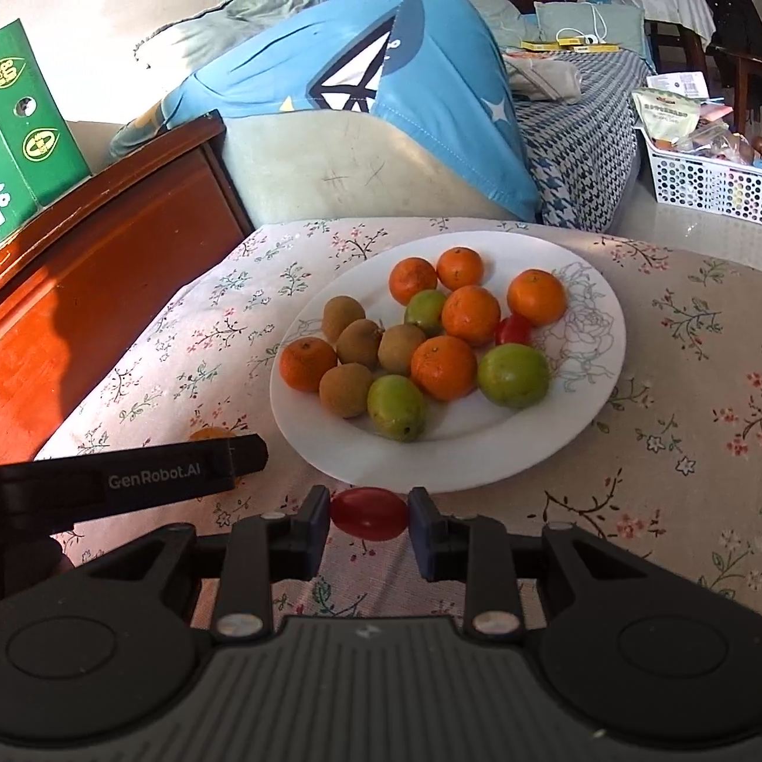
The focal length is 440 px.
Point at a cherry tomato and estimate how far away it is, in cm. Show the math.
Pixel: (368, 513)
Endpoints: (369, 487), (369, 540)
Size in the image = 540 - 487 = 53 px
Real size ≈ 1.7 cm
Depth = focal length * real size / size in the image = 440 * 1.7 / 53 = 14.1 cm
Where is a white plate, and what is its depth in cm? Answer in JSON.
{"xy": [596, 376], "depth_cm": 18.2}
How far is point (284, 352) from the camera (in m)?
0.238
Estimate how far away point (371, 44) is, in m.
0.251
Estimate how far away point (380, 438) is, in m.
0.207
